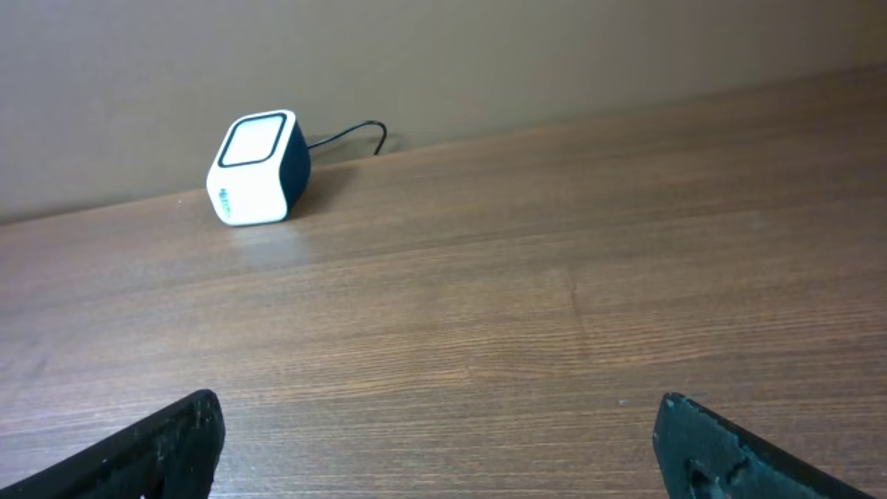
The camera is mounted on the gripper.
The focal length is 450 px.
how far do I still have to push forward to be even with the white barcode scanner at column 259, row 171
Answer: 15.5 inches
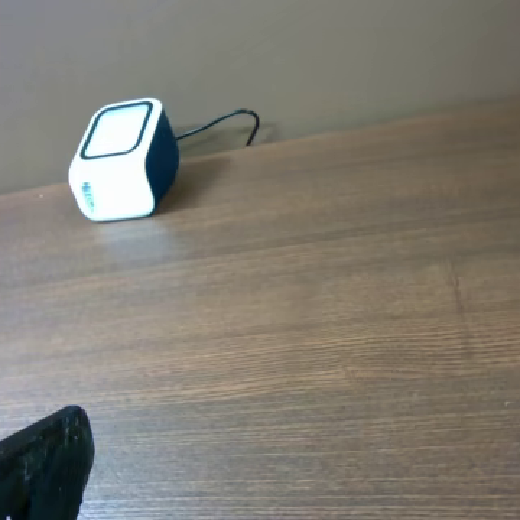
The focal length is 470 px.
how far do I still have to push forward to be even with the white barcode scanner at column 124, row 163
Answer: 15.4 inches
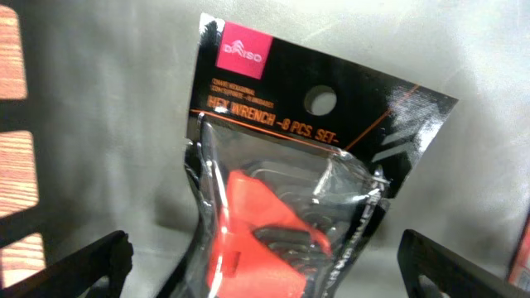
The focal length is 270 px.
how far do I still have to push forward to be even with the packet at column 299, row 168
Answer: 0.5 inches
